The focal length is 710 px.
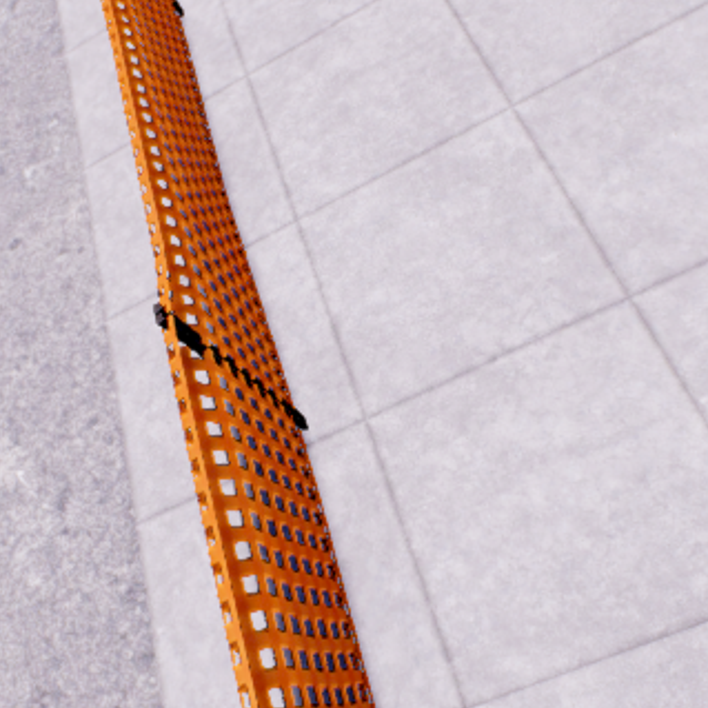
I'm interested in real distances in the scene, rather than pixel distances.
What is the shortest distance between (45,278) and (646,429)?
3.75m

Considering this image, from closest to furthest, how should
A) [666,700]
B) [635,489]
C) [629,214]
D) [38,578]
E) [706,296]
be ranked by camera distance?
[666,700]
[635,489]
[706,296]
[629,214]
[38,578]

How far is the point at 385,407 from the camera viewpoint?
321 centimetres

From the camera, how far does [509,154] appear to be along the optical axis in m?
3.52

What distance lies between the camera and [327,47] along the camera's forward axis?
170 inches

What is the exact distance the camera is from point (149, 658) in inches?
129

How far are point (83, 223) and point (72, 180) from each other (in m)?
0.43

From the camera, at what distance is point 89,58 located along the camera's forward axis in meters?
5.22

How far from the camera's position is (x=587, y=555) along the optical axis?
264cm

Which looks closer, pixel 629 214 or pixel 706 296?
pixel 706 296

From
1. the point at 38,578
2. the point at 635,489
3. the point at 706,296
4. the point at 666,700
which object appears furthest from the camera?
the point at 38,578

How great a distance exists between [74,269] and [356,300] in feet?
6.95

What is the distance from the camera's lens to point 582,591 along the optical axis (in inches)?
102

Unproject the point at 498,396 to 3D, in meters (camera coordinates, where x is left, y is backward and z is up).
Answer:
(-0.62, -3.03, -0.19)

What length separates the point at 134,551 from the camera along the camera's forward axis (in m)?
3.56

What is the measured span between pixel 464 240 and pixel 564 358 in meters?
0.79

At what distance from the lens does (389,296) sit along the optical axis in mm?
3441

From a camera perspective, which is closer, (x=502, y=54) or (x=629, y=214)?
(x=629, y=214)

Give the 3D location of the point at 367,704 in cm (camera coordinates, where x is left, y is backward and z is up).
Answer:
(-5, -250, -126)

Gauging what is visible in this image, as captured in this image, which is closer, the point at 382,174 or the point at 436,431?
the point at 436,431

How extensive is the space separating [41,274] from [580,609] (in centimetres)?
385

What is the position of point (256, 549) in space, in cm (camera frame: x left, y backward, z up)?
(30, -219, -61)

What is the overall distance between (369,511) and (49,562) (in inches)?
72.9
